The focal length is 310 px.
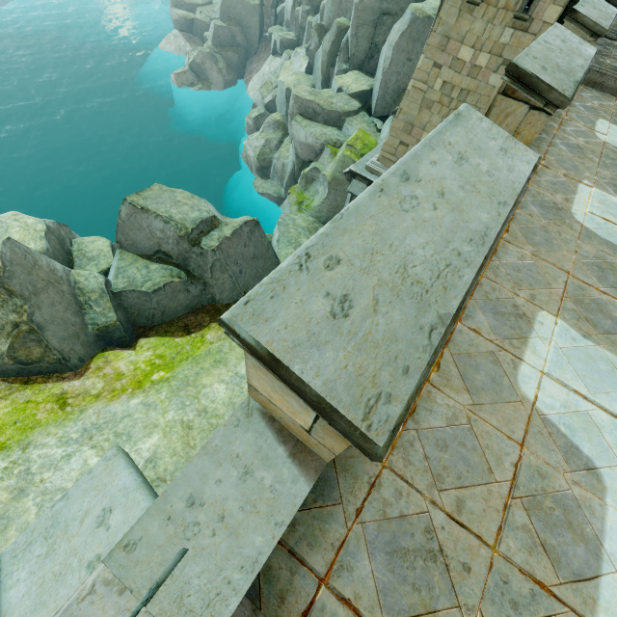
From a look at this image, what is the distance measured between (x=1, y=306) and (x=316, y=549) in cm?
1369

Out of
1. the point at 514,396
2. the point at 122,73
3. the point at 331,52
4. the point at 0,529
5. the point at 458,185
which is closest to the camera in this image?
the point at 458,185

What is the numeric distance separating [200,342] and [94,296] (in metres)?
4.80

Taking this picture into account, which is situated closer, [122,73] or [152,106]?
[152,106]

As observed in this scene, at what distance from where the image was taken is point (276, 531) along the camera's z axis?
1.51 meters

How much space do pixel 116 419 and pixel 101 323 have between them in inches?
184

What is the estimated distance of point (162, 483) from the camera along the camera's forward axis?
9578 mm

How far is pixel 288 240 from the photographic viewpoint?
20656 millimetres

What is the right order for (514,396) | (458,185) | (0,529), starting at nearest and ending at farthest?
(458,185) → (514,396) → (0,529)

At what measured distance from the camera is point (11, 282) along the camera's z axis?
10719mm

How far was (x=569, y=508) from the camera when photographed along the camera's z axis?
258 centimetres

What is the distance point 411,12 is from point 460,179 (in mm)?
24661

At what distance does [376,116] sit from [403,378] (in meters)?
26.4

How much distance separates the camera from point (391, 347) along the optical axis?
43.6 inches

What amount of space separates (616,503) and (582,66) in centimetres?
450

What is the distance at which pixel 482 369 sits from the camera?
3.23m

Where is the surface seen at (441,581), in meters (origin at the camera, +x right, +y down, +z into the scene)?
(0.94, 1.95, 2.20)

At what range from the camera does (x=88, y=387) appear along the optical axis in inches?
451

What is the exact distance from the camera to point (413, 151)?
68.0 inches

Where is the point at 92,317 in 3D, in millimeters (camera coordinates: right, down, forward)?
(-9213, 390, 13133)

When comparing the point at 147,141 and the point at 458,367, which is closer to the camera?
the point at 458,367

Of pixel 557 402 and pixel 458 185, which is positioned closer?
pixel 458 185

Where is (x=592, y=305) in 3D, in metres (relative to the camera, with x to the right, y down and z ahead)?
(3.66, -0.04, 3.98)
